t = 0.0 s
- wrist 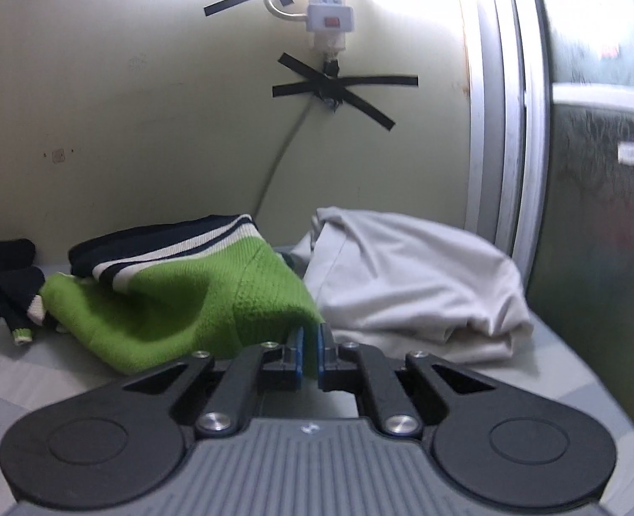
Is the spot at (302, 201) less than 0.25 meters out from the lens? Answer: No.
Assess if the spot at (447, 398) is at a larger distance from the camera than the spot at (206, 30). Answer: No.
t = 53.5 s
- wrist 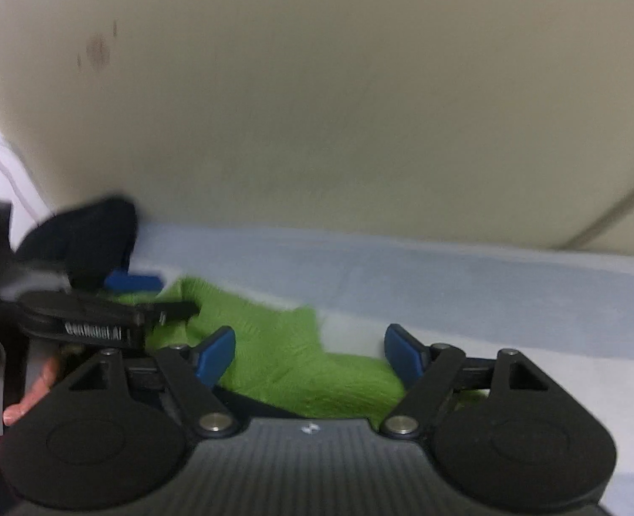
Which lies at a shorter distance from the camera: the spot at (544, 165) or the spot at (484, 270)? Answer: The spot at (544, 165).
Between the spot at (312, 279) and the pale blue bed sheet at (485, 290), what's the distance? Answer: Around 0.119 meters.
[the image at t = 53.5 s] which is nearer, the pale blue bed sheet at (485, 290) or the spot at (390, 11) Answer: The spot at (390, 11).
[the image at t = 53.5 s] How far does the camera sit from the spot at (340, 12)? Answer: Around 0.094 meters.
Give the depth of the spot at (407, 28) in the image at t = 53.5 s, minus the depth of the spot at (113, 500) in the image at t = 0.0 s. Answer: 0.057 meters.
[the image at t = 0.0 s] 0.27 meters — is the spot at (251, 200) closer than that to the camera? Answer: No.
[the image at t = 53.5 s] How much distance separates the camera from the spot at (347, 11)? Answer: Around 0.093 meters.
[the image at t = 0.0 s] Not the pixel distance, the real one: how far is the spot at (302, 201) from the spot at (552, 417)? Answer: Around 0.537 meters.
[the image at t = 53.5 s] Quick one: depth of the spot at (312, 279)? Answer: Around 0.225 meters.
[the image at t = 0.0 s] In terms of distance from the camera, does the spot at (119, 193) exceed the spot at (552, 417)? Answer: Yes.
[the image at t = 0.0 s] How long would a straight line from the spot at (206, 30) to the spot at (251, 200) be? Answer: Around 0.344 meters.
